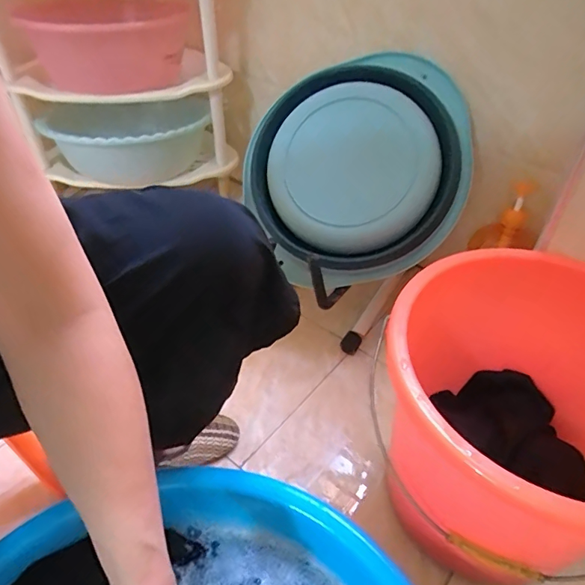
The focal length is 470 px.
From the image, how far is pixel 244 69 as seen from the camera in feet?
3.316

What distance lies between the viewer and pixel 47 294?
27.7 cm

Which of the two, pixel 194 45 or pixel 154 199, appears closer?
pixel 154 199

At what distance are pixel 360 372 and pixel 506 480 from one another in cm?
44.0

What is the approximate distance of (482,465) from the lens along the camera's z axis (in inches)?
14.31

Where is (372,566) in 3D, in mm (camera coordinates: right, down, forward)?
(74, 255, 433)

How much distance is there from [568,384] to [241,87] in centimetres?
86.2

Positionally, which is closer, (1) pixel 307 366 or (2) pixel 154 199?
(2) pixel 154 199

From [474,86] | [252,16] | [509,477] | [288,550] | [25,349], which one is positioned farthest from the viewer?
[252,16]

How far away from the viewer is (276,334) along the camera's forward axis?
46.1 cm

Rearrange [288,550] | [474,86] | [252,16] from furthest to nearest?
1. [252,16]
2. [474,86]
3. [288,550]

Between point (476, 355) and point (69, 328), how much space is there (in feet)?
1.745

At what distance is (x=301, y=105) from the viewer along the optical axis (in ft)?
2.584

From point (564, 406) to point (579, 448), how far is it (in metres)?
0.052

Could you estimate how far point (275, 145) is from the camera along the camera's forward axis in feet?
2.611

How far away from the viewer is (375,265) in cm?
75.3

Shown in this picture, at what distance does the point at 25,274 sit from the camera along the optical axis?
265mm

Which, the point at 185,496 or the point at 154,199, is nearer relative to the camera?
the point at 154,199

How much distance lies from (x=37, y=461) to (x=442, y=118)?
74.5cm

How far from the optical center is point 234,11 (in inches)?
38.07

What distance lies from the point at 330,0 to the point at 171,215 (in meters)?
0.698

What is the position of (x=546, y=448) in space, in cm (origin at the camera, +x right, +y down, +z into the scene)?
(32.9, 20.2, 60.5)

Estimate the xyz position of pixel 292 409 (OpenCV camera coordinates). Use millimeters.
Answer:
(1, 189, 754)
